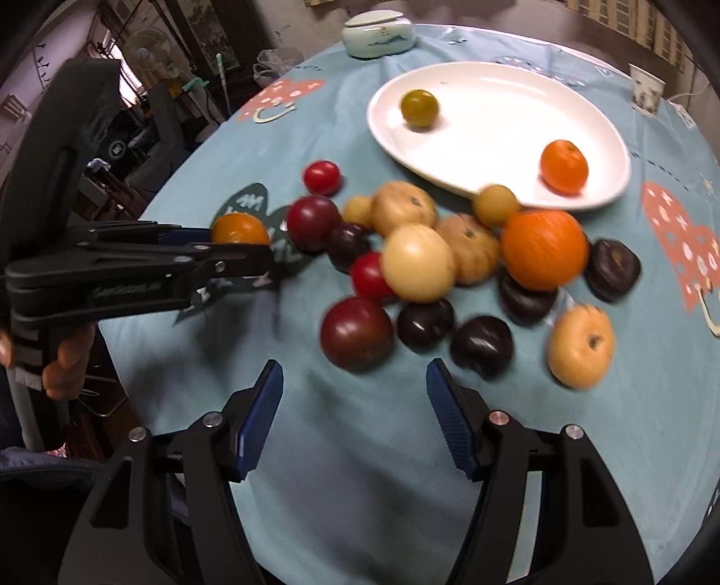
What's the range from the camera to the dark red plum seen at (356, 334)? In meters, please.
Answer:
It's 0.134 meters away.
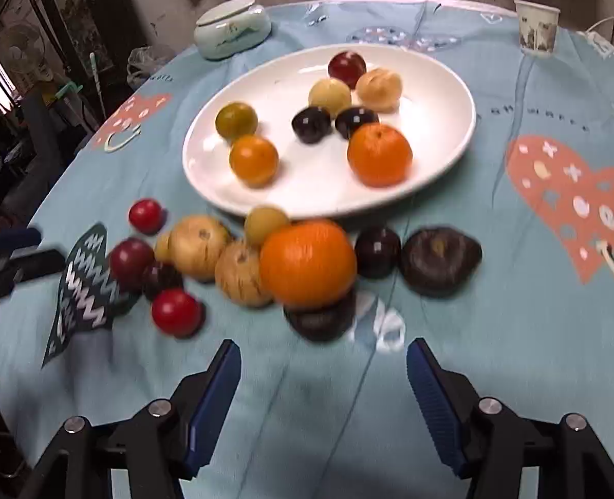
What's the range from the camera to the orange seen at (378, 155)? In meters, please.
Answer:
It's 0.194 meters away.
